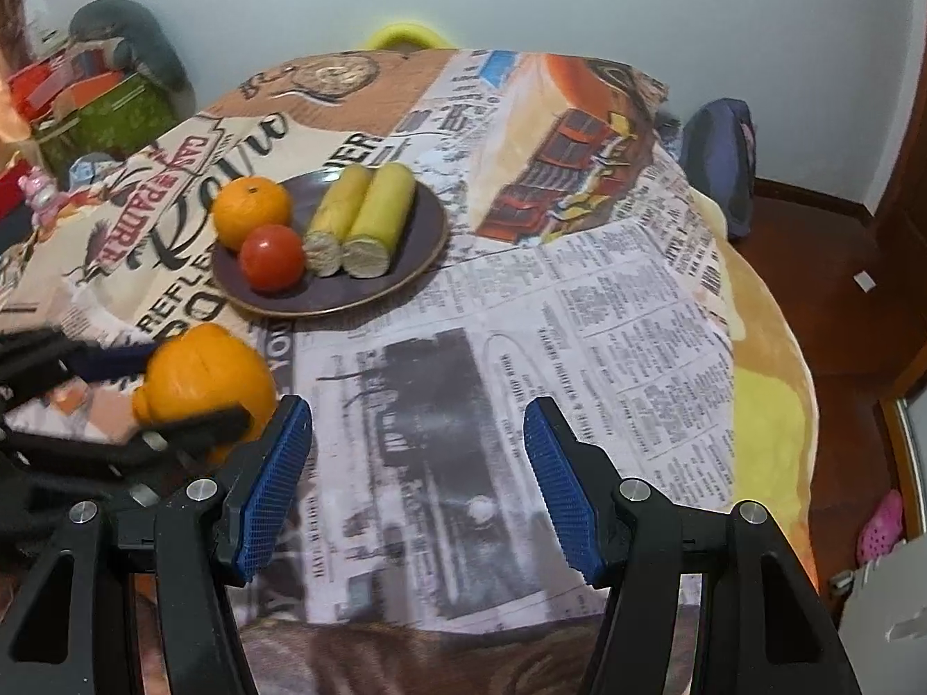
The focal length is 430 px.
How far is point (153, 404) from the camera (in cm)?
16.2
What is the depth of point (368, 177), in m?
0.360
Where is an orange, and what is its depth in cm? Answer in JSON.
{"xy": [248, 203], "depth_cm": 30.8}
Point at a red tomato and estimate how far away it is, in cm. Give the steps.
Pixel: (271, 256)
Opposite edges: (264, 225), (280, 291)
Apparent size = sqrt((280 - 264)**2 + (291 - 225)**2) = 68 px
True size ~ 4.8 cm
Distance from the camera = focal length * true size / apparent size = 430 * 4.8 / 68 = 30.4 cm
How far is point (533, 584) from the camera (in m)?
0.163
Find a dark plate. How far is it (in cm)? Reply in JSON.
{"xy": [313, 297], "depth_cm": 29.9}
